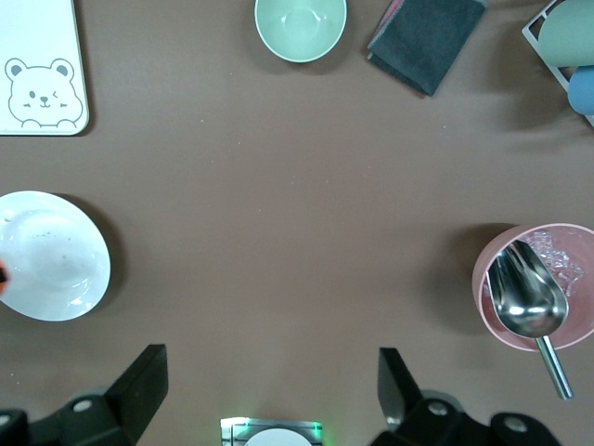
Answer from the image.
<question>How far into the scene is the surface at (498, 357), counting from the camera? Use m.</question>
<answer>0.639</answer>
<question>Along the viewing direction, how far away is the plate located at (51, 255)? Use m.</question>
<answer>0.609</answer>
<question>Quick sanity check: the surface at (575, 295) more than 1.1m out from the camera? True or false?</question>
<answer>False</answer>
<question>I want to know how far the plate located at (51, 255) is from the surface at (518, 318). Use m.</question>
<answer>0.762</answer>
<question>Could you estimate how far the surface at (486, 299) is from the camera? Use m.</question>
<answer>0.540</answer>
<question>Is the surface at (222, 36) more than 0.4m from where the picture was taken? True or false?</question>
<answer>True</answer>
<question>how about the surface at (518, 318), is it farther than 0.3m from the camera
True or false?</question>
<answer>True</answer>
